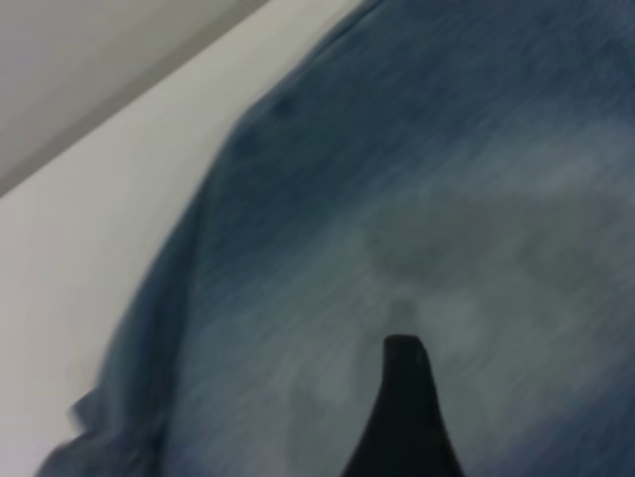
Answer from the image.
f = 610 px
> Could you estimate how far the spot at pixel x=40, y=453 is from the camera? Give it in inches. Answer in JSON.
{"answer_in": 10.4}
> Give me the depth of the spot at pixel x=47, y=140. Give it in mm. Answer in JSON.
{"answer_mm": 283}
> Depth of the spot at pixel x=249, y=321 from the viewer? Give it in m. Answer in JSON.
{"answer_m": 0.241}
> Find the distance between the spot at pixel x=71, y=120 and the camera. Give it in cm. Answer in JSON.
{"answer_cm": 28.2}
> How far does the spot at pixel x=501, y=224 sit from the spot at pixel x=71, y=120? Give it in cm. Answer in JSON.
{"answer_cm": 19.7}
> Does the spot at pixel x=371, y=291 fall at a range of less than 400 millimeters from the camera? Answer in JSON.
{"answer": true}
